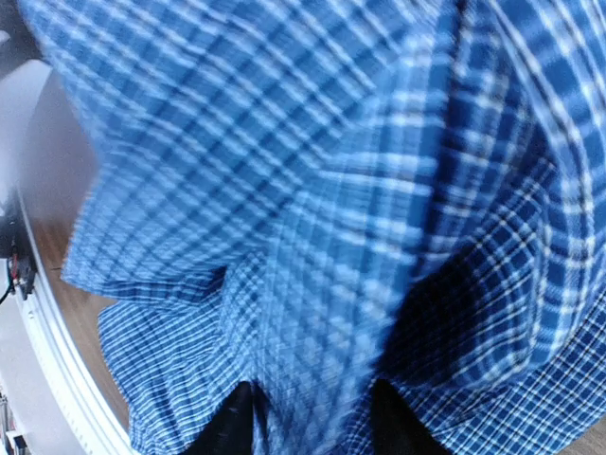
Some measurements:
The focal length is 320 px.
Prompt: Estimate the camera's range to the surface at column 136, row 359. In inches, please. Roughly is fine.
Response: approx. 7 in

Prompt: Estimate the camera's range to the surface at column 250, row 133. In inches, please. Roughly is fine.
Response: approx. 3 in

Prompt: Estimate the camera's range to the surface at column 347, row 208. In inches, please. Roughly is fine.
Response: approx. 3 in

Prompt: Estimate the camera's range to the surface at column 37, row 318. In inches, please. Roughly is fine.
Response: approx. 12 in

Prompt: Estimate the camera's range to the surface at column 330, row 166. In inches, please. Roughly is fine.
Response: approx. 3 in

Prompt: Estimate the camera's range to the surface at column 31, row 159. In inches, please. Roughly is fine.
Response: approx. 14 in

